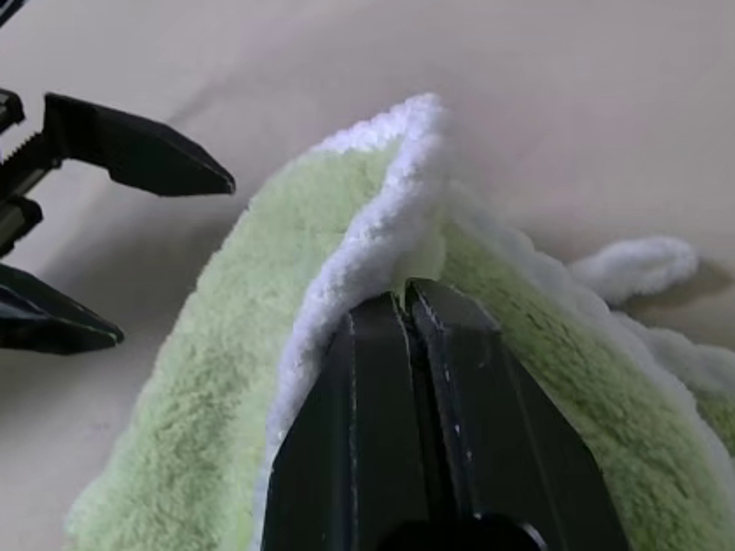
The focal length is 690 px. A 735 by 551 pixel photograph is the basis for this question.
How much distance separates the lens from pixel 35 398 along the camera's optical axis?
0.264 m

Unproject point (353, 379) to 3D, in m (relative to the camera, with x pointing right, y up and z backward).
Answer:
(-0.001, -0.010, -0.069)

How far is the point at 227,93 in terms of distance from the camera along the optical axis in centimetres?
32.0

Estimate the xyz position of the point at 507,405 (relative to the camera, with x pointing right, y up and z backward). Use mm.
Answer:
(13, -13, -68)

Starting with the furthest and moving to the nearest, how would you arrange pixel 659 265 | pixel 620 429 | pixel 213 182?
pixel 213 182 → pixel 659 265 → pixel 620 429

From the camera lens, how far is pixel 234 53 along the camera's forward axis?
338mm

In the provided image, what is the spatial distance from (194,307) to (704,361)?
103 mm

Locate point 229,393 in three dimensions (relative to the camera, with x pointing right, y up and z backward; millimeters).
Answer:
(-25, -21, -124)

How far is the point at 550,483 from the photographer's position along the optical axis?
6.2cm

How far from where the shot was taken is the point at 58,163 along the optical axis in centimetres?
23.2

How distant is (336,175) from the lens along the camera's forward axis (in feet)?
0.421

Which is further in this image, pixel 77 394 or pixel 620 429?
pixel 77 394

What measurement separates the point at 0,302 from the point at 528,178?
14.8 centimetres

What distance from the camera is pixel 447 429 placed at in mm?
66

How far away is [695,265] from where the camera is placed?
159 millimetres

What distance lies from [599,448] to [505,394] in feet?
0.101

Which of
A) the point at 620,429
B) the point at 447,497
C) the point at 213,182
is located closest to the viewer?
the point at 447,497

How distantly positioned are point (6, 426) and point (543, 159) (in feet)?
0.728

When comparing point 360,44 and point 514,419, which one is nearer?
point 514,419

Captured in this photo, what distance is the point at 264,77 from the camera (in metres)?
0.310

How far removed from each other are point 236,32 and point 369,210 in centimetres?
28.5

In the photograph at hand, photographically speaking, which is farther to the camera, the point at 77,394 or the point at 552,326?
the point at 77,394
